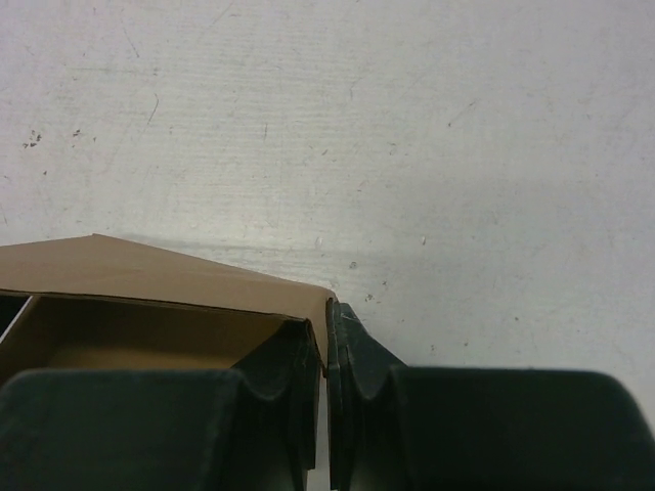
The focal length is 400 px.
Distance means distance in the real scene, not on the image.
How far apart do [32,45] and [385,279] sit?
25.7 cm

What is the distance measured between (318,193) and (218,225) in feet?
0.182

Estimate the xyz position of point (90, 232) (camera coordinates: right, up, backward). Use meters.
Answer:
(-0.126, 0.006, -0.215)

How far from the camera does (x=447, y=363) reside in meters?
0.191

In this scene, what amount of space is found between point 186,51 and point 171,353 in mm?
175

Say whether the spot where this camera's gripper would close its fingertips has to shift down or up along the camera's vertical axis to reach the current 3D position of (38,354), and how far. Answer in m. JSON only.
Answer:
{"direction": "down", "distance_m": 0.033}

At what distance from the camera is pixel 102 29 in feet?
0.809

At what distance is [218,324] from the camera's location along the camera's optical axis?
7.65 inches

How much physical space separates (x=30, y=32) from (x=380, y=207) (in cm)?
24.4

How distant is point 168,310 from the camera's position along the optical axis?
196 mm

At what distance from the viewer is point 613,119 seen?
0.713 feet

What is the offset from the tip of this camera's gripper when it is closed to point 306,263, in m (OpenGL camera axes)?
(-0.007, 0.009, -0.056)

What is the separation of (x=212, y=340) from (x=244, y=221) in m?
0.062

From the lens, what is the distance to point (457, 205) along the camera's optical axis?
8.24 inches

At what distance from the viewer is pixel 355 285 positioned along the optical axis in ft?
0.662

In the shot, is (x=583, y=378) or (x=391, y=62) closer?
(x=583, y=378)

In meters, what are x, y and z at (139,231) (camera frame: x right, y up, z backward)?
(-0.099, 0.007, -0.214)

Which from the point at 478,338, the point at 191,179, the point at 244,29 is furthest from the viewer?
the point at 244,29

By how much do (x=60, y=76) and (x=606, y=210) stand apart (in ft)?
1.041

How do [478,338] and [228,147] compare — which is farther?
[228,147]

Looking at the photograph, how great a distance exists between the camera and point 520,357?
19.0cm

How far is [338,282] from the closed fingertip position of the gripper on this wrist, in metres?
0.054

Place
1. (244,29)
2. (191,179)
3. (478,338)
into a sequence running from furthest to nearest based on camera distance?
(244,29) > (191,179) > (478,338)

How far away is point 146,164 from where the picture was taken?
0.223 meters

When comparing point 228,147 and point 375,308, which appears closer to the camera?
point 375,308

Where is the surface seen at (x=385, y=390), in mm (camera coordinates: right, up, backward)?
(6, -14, -40)

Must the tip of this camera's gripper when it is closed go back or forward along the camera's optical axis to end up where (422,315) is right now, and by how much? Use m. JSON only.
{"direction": "forward", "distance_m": 0.047}
